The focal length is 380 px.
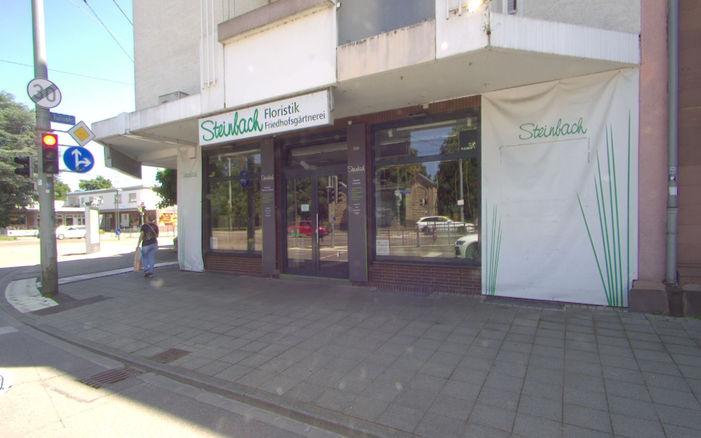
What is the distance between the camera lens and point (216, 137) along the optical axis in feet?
23.3

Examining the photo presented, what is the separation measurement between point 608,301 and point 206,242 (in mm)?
8723

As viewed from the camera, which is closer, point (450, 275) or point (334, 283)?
point (450, 275)

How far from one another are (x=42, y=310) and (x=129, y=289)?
155cm

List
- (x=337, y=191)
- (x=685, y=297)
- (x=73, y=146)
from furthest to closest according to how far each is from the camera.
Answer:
(x=337, y=191) → (x=73, y=146) → (x=685, y=297)

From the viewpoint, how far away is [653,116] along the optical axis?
206 inches

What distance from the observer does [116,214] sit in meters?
64.8

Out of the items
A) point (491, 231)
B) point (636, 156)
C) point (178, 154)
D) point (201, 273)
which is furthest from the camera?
point (178, 154)

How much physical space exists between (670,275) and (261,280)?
721cm

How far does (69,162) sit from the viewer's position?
321 inches

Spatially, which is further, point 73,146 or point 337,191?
point 337,191

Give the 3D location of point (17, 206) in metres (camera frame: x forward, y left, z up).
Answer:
(50.26, 45.24, 1.59)

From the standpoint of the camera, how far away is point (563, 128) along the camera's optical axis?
226 inches

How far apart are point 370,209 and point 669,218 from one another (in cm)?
453

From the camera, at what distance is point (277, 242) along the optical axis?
857cm

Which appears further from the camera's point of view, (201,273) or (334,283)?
(201,273)

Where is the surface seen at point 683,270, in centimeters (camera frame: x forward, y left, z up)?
(506, -443, -65)

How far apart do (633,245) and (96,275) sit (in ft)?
39.6

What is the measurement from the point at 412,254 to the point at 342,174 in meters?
2.12

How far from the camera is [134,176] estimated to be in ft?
38.8

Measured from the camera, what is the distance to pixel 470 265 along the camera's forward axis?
6.48m

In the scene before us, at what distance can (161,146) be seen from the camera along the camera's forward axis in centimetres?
1014

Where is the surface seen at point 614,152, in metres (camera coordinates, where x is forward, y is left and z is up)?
(5.44, -3.77, 0.91)
